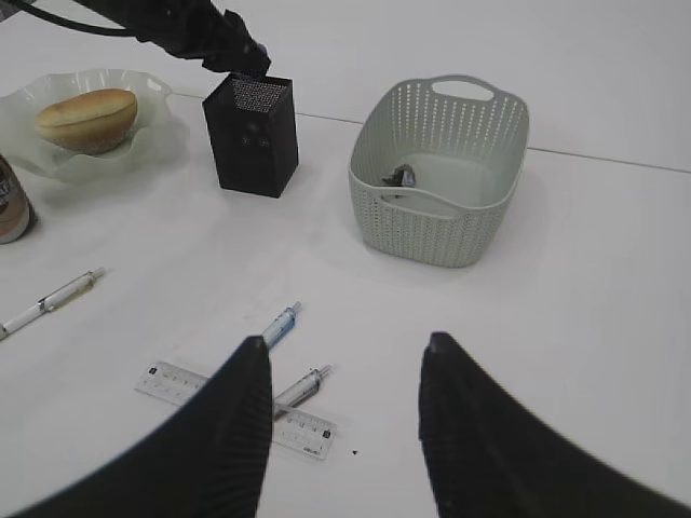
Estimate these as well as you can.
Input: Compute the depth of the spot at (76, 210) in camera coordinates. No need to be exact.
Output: 59 centimetres
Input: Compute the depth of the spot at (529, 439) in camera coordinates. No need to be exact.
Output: 8 centimetres
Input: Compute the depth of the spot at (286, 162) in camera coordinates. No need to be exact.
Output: 60 centimetres
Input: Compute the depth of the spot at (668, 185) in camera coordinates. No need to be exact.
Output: 60 centimetres
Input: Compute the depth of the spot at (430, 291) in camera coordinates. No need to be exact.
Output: 50 centimetres
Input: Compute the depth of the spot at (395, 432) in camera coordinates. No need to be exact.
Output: 40 centimetres
